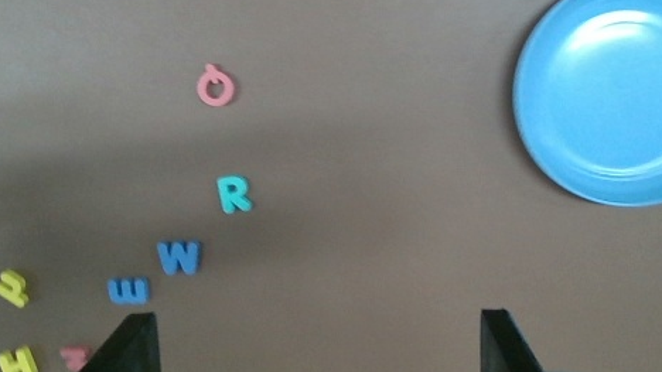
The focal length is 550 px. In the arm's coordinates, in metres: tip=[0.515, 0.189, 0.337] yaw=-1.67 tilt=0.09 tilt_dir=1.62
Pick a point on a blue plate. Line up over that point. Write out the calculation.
Blue plate: pixel (638, 82)
Where the gripper would land: (375, 137)
Offset right in the picture ≈ 0.228 m
Offset up in the picture ≈ 0.048 m
Picture right, in the arm's axes = (cos(yaw), sin(yaw)) = (cos(-1.67), sin(-1.67)) = (-0.099, -0.995)
Picture up, in the arm's axes = (-sin(yaw), cos(yaw)) = (0.995, -0.099)
Move = offset right × picture right + offset up × picture up = 0.228 × (-0.099, -0.995) + 0.048 × (0.995, -0.099) = (0.025, -0.232) m
Target = tip + move = (0.515, 0.189) + (0.025, -0.232) = (0.540, -0.043) m
Length of the move = √(0.025² + (-0.232)²) = 0.233 m
Already lined up (within 0.02 m)? 0.233 ≥ 0.02, so no
